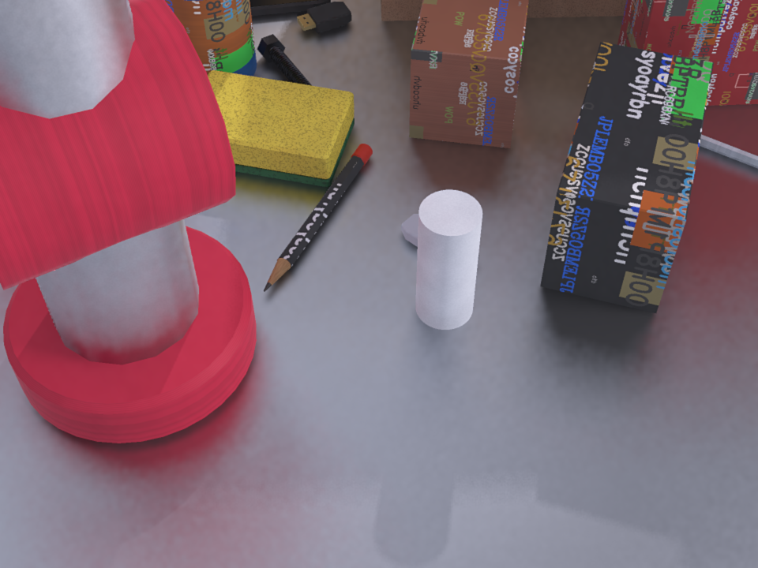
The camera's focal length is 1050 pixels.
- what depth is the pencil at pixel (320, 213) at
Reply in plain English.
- The pencil at pixel (320, 213) appears at a camera distance of 63.3 cm.
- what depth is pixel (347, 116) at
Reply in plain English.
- Pixel (347, 116) appears at a camera distance of 67.2 cm.
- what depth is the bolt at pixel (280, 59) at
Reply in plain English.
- The bolt at pixel (280, 59) appears at a camera distance of 72.4 cm.
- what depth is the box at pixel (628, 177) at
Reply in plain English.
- The box at pixel (628, 177) appears at a camera distance of 55.4 cm.
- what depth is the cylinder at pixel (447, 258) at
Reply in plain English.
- The cylinder at pixel (447, 258) appears at a camera distance of 54.2 cm.
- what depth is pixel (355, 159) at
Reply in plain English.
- Pixel (355, 159) appears at a camera distance of 66.3 cm.
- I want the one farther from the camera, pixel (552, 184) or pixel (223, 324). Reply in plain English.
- Measured from the camera, the farther of pixel (552, 184) and pixel (223, 324) is pixel (552, 184).
